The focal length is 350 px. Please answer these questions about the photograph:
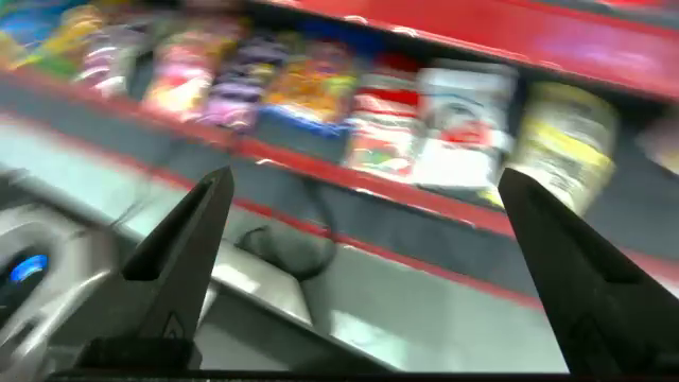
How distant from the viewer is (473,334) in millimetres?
1023

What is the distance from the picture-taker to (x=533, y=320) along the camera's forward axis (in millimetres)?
1028

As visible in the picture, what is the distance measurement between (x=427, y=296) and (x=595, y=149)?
60.9 centimetres

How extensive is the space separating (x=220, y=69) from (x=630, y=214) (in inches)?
32.38

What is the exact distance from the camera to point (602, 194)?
63.4cm

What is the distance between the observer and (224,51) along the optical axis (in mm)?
728

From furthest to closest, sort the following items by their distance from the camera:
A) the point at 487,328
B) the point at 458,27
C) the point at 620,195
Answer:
the point at 487,328
the point at 620,195
the point at 458,27

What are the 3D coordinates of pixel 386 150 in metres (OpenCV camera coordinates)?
(0.085, -0.079, 0.647)

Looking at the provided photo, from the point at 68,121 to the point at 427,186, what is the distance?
815 mm

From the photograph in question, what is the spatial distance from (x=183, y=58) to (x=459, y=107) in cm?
55.4

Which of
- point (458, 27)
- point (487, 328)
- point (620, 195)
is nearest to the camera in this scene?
point (458, 27)

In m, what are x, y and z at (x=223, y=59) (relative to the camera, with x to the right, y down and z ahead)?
(-0.244, -0.277, 0.725)

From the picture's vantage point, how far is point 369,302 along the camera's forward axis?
1.056 meters

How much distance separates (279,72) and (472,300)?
84.1 cm

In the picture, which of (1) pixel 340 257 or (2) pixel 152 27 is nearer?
(2) pixel 152 27

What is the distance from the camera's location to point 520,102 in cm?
67.0

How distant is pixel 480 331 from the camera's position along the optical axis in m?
1.025

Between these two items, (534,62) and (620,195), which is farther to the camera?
(620,195)

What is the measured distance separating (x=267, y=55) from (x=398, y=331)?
82.3 cm

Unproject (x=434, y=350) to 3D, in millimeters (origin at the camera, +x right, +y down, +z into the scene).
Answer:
(271, 456, 1015)

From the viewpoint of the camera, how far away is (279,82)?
0.680 m

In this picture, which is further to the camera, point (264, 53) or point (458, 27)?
point (264, 53)

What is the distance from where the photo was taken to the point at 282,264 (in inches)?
41.66
